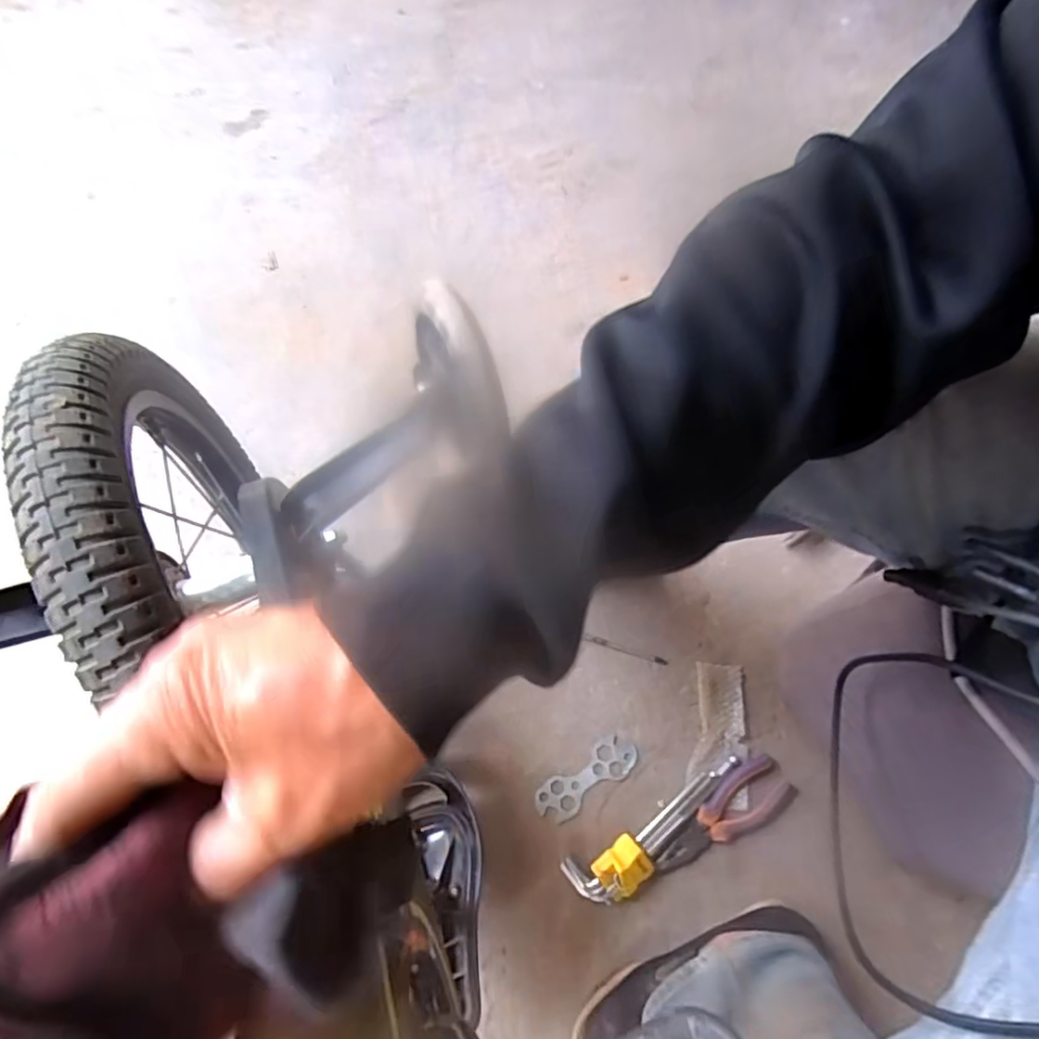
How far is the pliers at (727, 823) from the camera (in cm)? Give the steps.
Opposite edges: (647, 851), (778, 765)
True size parallel to the image plane ≈ 17.3 cm
Size in pixels = √((778 − 647)² + (851 − 765)²) = 157 px
Focal length ≈ 600 px
Distance from the camera = focal length × true size ÷ size in pixels = 600 × 17.3 ÷ 157 = 66.1 cm
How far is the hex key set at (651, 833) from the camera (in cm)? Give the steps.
Opposite edges: (562, 873), (739, 764)
True size parallel to the image plane ≈ 22.6 cm
Size in pixels = √((739 − 562)² + (873 − 764)²) = 208 px
Distance from the camera = focal length × true size ÷ size in pixels = 600 × 22.6 ÷ 208 = 65.2 cm
